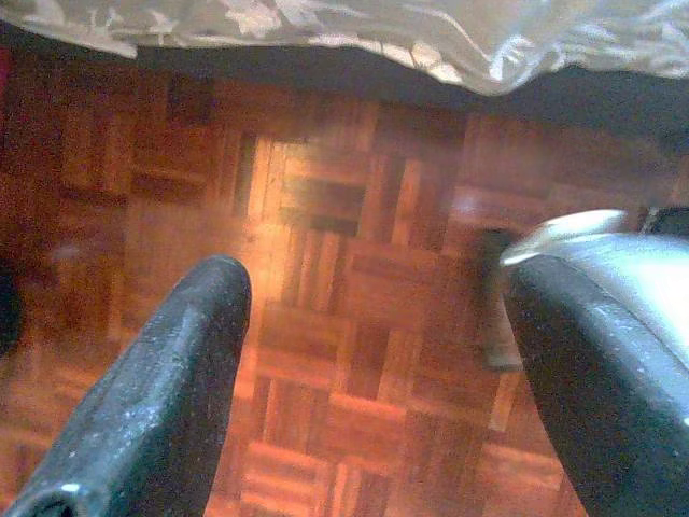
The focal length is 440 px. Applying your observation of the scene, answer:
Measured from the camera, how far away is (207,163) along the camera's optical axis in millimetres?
678

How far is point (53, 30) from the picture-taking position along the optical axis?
0.401 meters

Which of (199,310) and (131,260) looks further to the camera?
(131,260)

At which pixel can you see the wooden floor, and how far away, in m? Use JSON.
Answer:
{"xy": [345, 269], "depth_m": 0.682}

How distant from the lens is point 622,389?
0.062 m

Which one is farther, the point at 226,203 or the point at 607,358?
the point at 226,203

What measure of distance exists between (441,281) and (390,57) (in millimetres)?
367

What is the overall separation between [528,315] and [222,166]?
25.47 inches

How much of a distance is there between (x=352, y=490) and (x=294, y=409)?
17.3cm

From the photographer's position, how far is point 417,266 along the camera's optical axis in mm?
662

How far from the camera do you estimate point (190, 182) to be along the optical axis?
0.687 m

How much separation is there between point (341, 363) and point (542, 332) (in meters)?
0.644

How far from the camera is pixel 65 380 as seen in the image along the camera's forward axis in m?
0.809

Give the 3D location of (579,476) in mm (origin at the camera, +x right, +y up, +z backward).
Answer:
(39, -36, -73)

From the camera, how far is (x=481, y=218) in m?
0.636

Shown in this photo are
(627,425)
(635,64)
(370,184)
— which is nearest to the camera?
(627,425)

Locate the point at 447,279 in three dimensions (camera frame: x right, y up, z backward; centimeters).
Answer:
(15.2, -2.9, -65.9)

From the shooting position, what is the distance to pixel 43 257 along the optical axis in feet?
2.550
